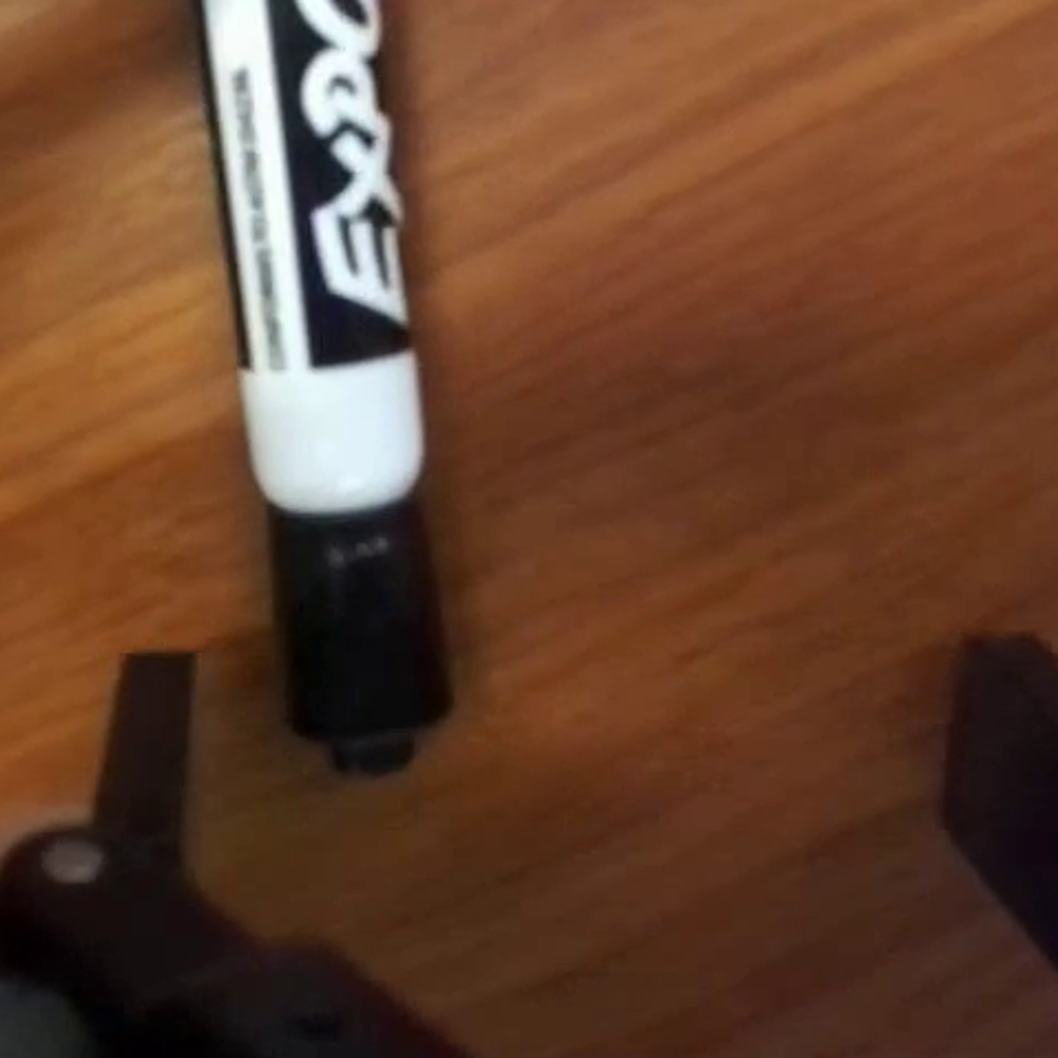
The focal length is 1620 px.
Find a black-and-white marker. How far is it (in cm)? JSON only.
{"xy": [322, 222], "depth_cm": 14.7}
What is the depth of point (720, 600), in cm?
17.1
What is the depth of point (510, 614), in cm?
17.3
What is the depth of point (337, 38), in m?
0.143
